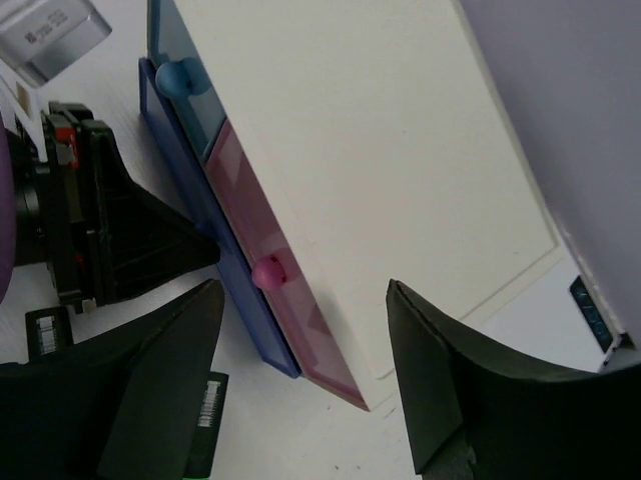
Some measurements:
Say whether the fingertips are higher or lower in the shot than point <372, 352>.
Higher
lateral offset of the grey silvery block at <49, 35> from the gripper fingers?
Left 10.1 cm
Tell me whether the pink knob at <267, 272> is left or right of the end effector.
Left
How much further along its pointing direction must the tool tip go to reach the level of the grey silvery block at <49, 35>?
7.9 cm
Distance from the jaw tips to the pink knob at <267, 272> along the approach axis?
3.9 cm
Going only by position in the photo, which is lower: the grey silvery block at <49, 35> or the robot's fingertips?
The robot's fingertips
